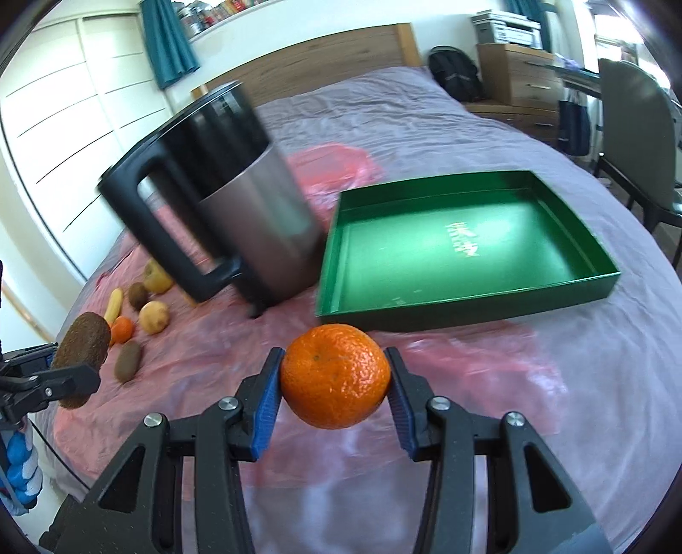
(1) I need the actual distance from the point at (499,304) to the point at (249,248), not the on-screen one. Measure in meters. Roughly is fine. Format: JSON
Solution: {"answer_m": 0.23}
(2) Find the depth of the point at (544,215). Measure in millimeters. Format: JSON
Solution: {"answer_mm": 249}
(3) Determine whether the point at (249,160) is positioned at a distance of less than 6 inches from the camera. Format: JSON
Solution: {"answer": false}
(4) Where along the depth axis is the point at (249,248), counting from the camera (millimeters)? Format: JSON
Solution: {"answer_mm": 251}
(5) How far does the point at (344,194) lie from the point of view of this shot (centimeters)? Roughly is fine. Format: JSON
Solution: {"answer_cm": 35}
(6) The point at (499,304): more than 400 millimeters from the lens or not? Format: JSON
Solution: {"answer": false}
